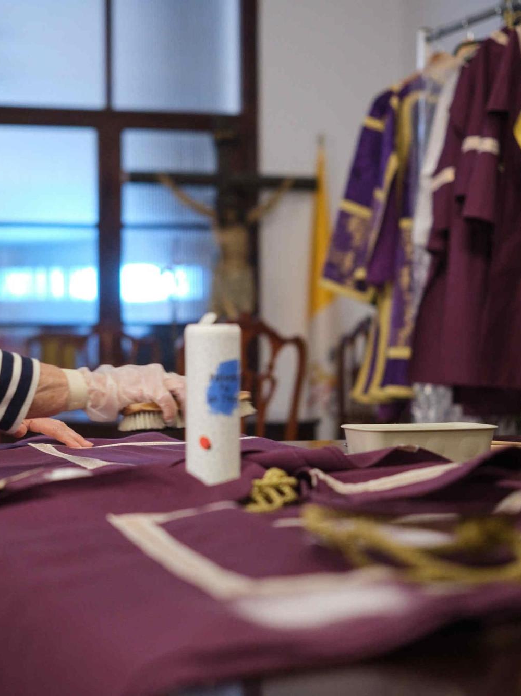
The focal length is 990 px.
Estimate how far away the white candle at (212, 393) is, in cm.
95.4
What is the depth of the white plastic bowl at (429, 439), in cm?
118.2
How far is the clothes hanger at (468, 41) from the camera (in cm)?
338.3
